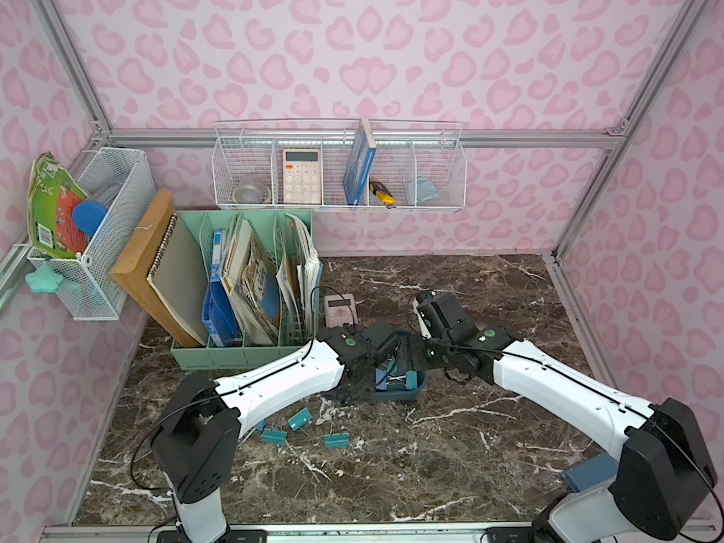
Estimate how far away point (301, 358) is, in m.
0.57
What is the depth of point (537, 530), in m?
0.68
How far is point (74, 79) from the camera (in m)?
0.84
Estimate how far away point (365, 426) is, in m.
0.90
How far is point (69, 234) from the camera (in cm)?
75.5
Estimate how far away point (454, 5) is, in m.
0.80
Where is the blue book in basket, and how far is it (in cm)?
(363, 151), 86.9 cm
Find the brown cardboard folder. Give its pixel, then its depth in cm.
(132, 272), 75.0 cm
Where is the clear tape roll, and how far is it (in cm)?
(245, 192), 97.8 cm
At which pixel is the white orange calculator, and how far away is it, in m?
(302, 167), 0.955 m
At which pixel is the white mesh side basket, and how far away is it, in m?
(96, 282), 0.736 m
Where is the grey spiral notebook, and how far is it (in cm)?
(180, 282), 86.6 cm
